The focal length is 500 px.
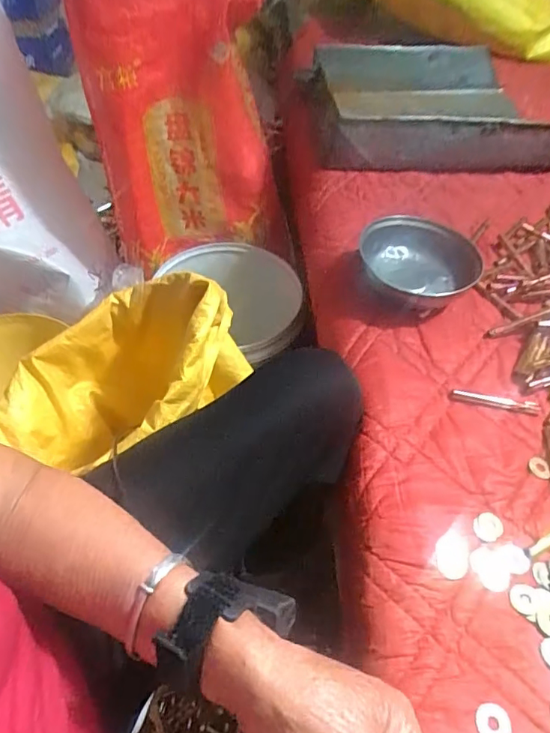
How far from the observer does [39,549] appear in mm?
295

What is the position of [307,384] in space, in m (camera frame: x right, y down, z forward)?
(0.030, 0.017, 0.466)

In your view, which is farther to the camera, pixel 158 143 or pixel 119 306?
pixel 158 143

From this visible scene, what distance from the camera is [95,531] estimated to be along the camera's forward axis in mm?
308

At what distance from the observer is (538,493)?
0.454 m

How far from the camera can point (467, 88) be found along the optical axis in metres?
0.953

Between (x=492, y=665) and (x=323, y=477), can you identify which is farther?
(x=323, y=477)

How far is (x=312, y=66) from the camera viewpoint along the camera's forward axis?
39.81 inches

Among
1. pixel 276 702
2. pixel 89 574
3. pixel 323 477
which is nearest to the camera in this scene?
pixel 276 702

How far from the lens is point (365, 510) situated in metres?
0.438

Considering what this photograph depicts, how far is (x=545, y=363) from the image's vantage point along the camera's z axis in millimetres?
528

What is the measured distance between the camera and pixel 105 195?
1844 millimetres

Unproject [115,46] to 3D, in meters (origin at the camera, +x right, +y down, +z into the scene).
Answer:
(-0.214, -0.428, 0.667)

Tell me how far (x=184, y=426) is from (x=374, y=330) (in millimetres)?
240

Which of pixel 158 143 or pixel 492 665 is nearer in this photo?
pixel 492 665

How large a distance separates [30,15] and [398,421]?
7.092ft

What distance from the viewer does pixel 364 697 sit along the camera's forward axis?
0.256 metres

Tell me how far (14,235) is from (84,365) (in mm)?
380

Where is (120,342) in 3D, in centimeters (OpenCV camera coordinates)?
(-22.1, -3.5, 71.1)

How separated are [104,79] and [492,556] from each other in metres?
0.822

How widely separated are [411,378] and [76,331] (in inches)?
17.11

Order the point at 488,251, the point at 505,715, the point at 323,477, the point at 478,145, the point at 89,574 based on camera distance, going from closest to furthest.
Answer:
the point at 89,574 → the point at 505,715 → the point at 323,477 → the point at 488,251 → the point at 478,145

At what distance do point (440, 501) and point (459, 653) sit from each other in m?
0.117
